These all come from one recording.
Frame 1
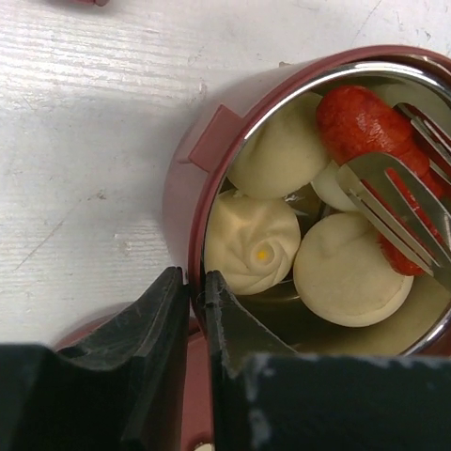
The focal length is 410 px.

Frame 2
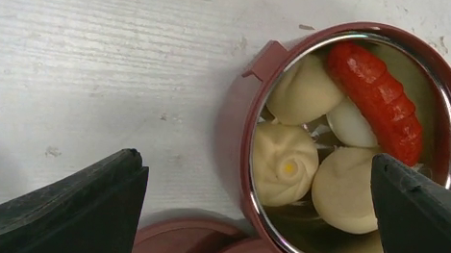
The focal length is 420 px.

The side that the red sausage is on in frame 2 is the right.
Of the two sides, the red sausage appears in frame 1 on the right.
